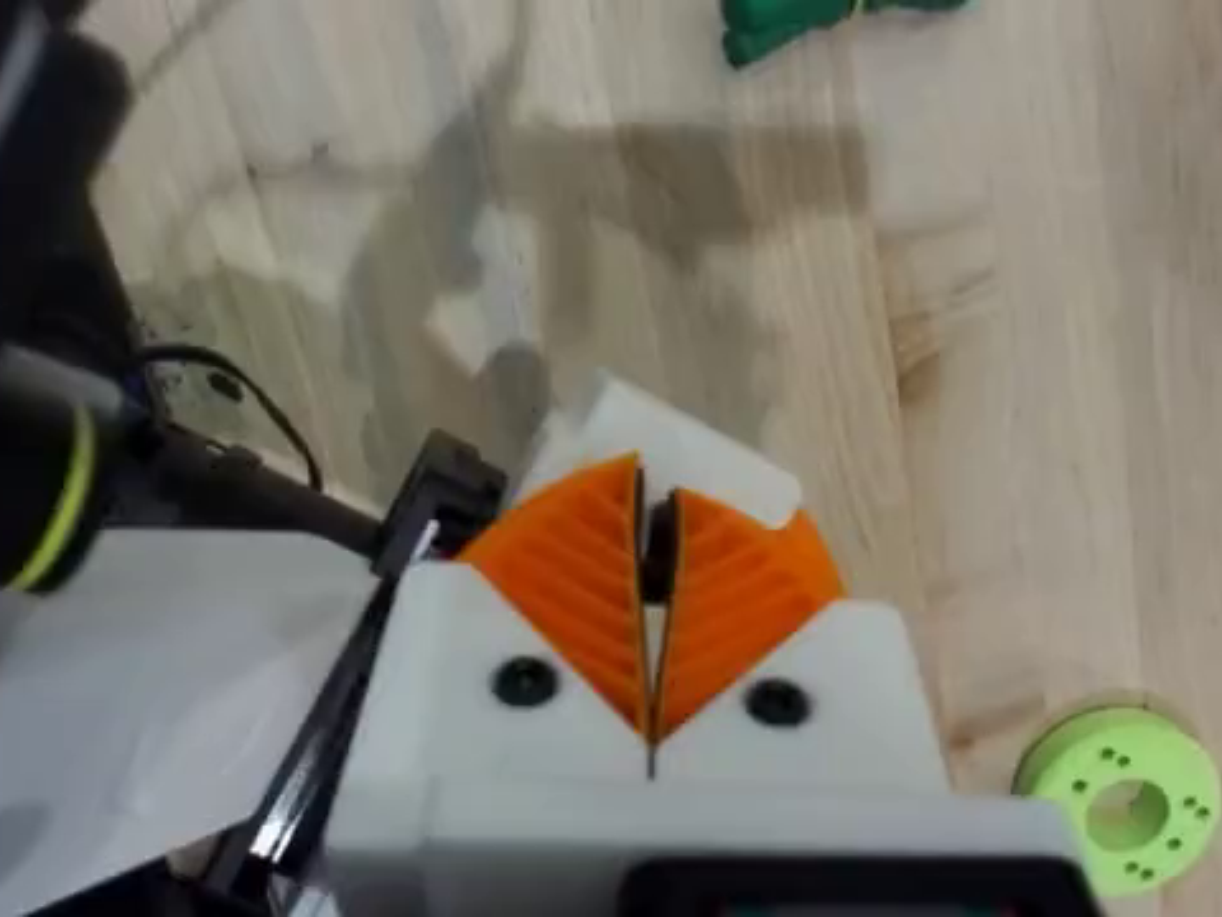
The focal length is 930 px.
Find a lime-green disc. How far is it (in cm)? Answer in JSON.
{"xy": [1113, 780], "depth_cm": 40.9}
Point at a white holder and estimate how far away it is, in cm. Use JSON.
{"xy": [653, 426], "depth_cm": 16.7}
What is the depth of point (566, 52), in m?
0.342
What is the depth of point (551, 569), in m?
0.134
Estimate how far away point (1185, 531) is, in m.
0.403
